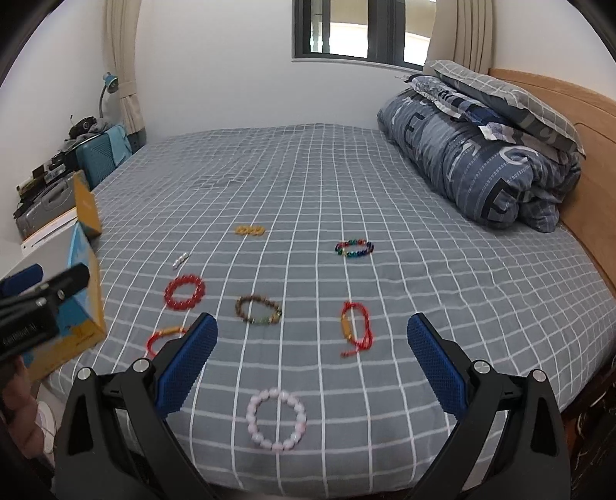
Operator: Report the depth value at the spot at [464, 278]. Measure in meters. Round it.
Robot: About 0.36 m.
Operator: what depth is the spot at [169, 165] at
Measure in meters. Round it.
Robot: 0.91 m, roughly.
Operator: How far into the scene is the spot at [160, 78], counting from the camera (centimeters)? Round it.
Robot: Maybe 92 cm.
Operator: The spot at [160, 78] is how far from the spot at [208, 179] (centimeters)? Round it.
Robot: Roughly 94 cm in a straight line.
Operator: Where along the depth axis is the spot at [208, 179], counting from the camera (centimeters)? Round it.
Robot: 77 cm or so.
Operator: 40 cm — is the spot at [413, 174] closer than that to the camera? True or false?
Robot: False
